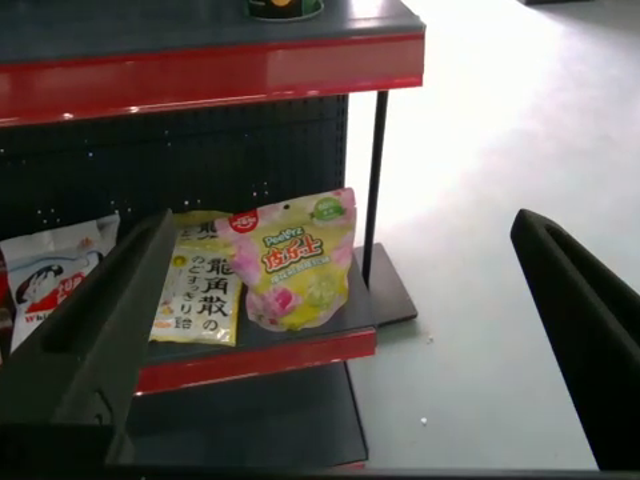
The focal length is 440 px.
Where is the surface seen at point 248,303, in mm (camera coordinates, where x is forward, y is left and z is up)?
(617, 100, -90)

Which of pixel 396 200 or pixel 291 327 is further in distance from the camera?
pixel 396 200

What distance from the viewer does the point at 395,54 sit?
1.089 ft

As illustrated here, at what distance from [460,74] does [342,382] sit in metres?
1.86

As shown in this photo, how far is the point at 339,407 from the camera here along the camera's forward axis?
959mm

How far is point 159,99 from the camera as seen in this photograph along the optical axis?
31.1cm

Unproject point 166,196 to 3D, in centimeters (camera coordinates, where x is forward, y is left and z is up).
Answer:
(76.4, 27.0, 7.6)

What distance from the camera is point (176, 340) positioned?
60.8 centimetres

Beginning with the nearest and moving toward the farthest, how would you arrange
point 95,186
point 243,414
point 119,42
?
point 119,42
point 95,186
point 243,414

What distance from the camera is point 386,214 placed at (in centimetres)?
160.9

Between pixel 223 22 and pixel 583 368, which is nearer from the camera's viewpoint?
pixel 583 368

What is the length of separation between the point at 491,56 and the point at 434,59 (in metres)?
0.33

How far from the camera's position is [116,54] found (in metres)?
0.30

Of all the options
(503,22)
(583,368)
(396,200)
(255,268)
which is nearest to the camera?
(583,368)

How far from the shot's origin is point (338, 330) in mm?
641

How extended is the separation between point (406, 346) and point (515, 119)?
1318 millimetres

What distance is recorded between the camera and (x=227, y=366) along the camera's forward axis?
0.62 m

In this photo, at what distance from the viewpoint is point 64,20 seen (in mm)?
352

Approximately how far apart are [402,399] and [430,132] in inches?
47.77

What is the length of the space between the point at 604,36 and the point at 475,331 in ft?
7.55

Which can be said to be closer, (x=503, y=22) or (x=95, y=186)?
(x=95, y=186)

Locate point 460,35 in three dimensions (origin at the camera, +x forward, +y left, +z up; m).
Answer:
(2.551, -0.813, 1.183)

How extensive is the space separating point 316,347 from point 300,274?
0.410 ft
